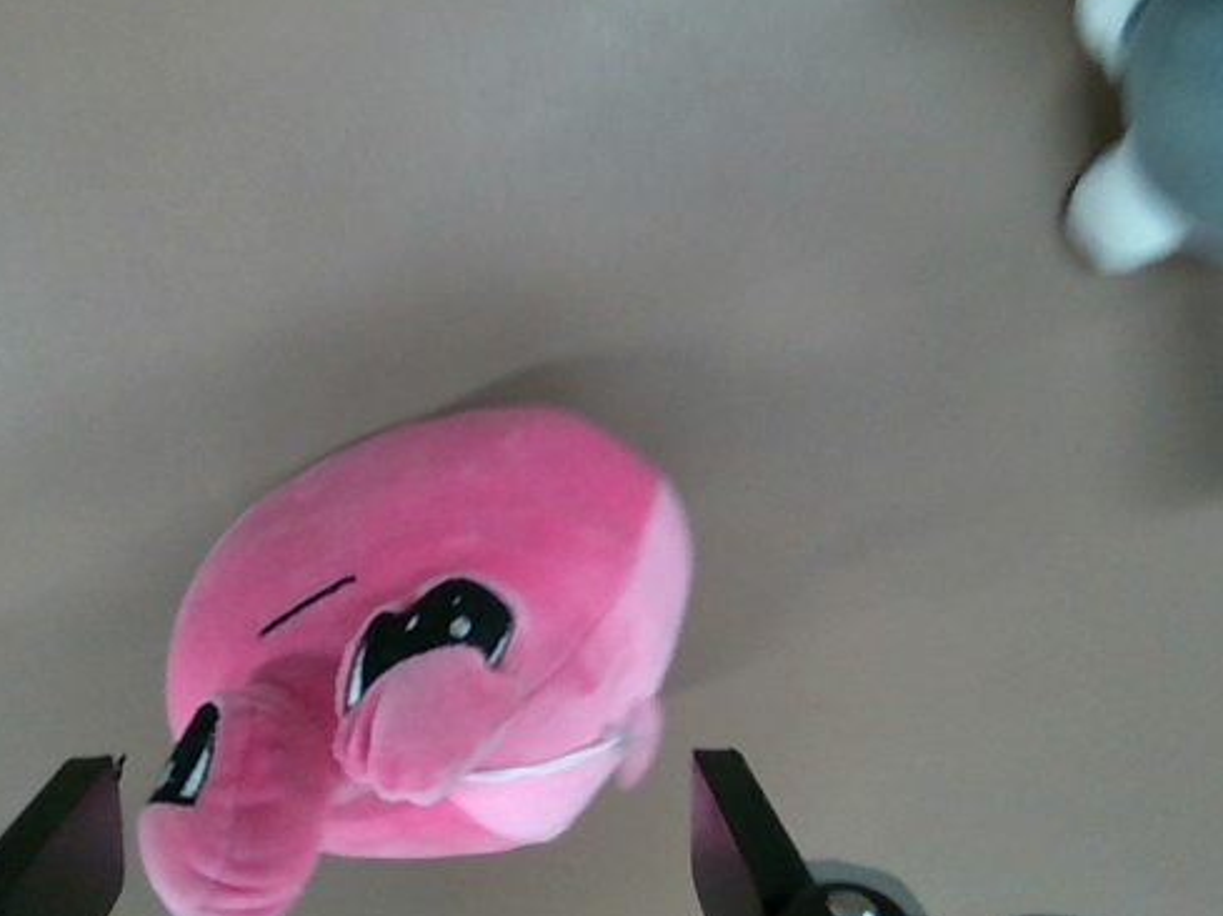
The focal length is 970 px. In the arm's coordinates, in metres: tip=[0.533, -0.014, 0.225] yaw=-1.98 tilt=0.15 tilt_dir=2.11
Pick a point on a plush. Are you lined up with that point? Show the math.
Plush: at (423, 644)
Spot straight below the gripper: (449, 597)
Gap right in the image ≈ -0.005 m
Gap up in the image ≈ -0.006 m
Image right, in the arm's axes = (cos(yaw), sin(yaw)) = (cos(-1.98), sin(-1.98)) = (-0.398, -0.917)
Image up, in the arm's axes = (-sin(yaw), cos(yaw)) = (0.917, -0.398)
Move = gap right × image right + gap up × image up = -0.005 × (-0.398, -0.917) + (-0.006) × (0.917, -0.398) = (-0.004, 0.007) m
Goal = tip + move = (0.533, -0.014) + (-0.004, 0.007) = (0.529, -0.007) m
Distance to move = √((-0.004)² + 0.007²) = 0.008 m
Lined up (within 0.02 m)? 0.008 < 0.02, so yes
